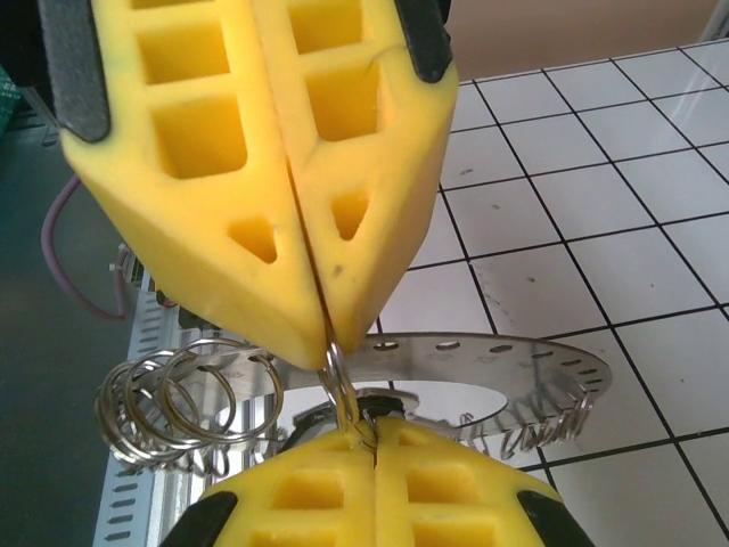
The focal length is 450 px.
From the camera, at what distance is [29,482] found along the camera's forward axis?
354 mm

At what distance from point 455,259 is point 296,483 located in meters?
0.396

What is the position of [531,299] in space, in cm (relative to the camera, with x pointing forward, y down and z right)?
(41.7, 1.9, 15.5)

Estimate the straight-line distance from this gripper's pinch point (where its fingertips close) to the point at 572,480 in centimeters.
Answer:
29.8

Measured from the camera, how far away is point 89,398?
392 millimetres

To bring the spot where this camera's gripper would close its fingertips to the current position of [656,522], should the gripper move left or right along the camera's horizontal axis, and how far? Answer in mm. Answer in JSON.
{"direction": "right", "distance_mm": 198}

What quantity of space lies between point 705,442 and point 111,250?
57.7cm

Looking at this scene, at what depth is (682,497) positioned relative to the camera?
1.024 feet

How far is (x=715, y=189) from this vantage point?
47.7cm

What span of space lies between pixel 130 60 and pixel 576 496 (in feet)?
1.204

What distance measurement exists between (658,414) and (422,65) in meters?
0.386

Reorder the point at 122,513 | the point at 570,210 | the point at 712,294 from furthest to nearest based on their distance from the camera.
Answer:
the point at 570,210 → the point at 712,294 → the point at 122,513

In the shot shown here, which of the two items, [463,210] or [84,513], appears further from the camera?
[463,210]

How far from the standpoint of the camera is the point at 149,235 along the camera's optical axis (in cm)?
5.6

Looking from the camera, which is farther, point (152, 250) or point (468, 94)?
point (468, 94)

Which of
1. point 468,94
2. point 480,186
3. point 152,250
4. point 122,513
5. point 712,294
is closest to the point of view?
point 152,250

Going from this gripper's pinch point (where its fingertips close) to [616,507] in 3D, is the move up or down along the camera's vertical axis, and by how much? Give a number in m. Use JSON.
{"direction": "down", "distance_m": 0.126}

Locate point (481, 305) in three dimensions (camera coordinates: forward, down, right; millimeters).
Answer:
(416, 26, 108)

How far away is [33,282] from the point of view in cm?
47.5

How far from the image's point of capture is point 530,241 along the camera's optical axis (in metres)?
0.457

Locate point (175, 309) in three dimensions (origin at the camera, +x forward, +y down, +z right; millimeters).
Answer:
(442, 31, -185)

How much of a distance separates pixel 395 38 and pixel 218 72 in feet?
0.083

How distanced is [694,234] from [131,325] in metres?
0.562

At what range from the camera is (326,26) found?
6.3 centimetres

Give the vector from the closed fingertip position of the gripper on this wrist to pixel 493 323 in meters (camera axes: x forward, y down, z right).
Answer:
(0.312, 0.006, 0.115)

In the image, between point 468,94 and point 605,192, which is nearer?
point 605,192

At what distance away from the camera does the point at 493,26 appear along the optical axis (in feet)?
2.120
